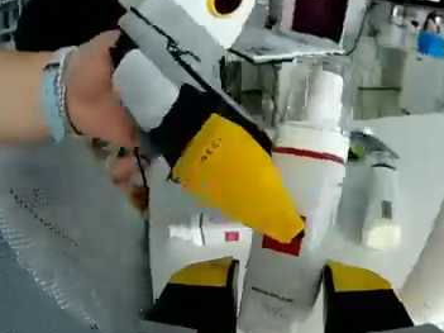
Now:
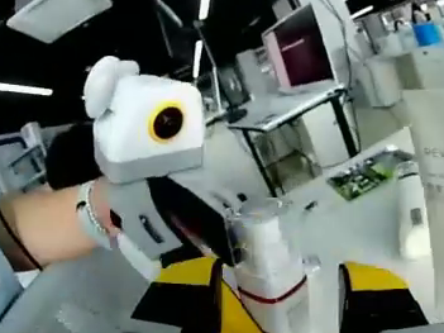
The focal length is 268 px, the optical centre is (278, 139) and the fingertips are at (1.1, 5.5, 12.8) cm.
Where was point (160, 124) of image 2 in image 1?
out of view
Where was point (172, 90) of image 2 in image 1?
out of view
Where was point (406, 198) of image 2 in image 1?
[378, 187]
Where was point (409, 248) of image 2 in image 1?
[372, 237]
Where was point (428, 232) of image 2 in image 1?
[403, 231]
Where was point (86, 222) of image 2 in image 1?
[49, 100]
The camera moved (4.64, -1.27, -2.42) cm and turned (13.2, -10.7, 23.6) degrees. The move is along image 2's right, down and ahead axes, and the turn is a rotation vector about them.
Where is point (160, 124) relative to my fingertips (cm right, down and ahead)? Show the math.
Match in image 1: out of view, so can't triangulate
Depth ≈ 15.3 cm
Right of the camera ≈ -7.3 cm
Down from the camera ≈ -0.9 cm
Offset = (right, down, depth) - fingertips = (-7.3, -0.9, 15.3) - (1.1, 5.5, 12.8) = (-8.4, -6.4, 2.5) cm
Is that point where the fingertips would close? no
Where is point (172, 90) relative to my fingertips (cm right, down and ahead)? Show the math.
Match in image 1: out of view, so can't triangulate
Depth ≈ 15.5 cm
Right of the camera ≈ -6.5 cm
Down from the camera ≈ -3.0 cm
Offset = (right, down, depth) - fingertips = (-6.5, -3.0, 15.5) - (1.1, 5.5, 12.8) = (-7.6, -8.5, 2.7) cm
Is that point where the fingertips would close? no
